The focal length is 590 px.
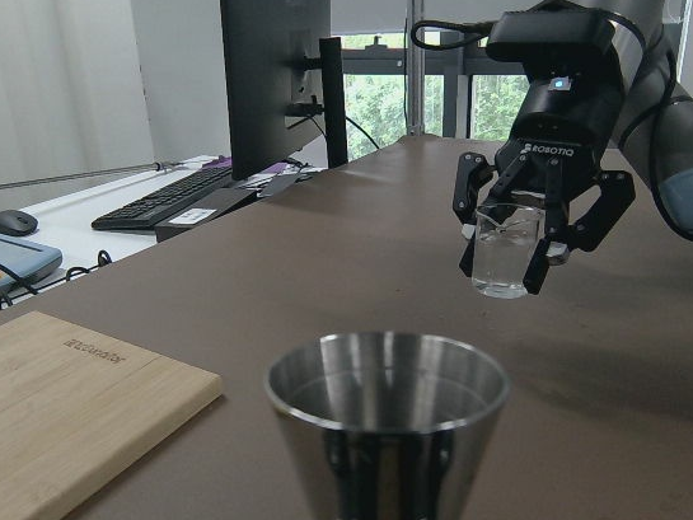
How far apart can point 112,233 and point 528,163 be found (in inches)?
34.75

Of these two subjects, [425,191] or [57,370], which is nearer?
[57,370]

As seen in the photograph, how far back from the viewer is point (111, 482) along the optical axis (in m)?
0.37

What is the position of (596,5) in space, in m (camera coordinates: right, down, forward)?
(0.203, -0.206, 0.482)

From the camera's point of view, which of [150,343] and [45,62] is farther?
[45,62]

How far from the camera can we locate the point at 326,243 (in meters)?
0.75

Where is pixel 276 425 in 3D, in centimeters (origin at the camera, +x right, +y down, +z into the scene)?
(-4.9, 11.7, 41.7)

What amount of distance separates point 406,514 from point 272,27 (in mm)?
979

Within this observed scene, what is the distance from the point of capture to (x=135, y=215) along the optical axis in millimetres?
1140

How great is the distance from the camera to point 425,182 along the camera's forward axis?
3.323ft

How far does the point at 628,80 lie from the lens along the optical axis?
1.524 feet

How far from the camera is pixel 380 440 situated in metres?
0.13

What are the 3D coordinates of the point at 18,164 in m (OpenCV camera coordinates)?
(-1.434, -0.417, 2.555)

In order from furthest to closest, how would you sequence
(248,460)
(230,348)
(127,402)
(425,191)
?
(425,191) > (230,348) > (127,402) > (248,460)

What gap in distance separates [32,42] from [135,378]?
7.702ft

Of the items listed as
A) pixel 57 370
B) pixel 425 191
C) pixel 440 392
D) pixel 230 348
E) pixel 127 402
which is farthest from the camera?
pixel 425 191

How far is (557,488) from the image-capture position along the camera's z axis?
35.3 cm

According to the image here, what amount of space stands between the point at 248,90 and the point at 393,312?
0.52 metres

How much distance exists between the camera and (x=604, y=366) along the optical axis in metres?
0.47

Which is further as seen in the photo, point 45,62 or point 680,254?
point 45,62

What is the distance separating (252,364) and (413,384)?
35.3 cm

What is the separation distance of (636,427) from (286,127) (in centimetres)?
83.0

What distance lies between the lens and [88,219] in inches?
47.66
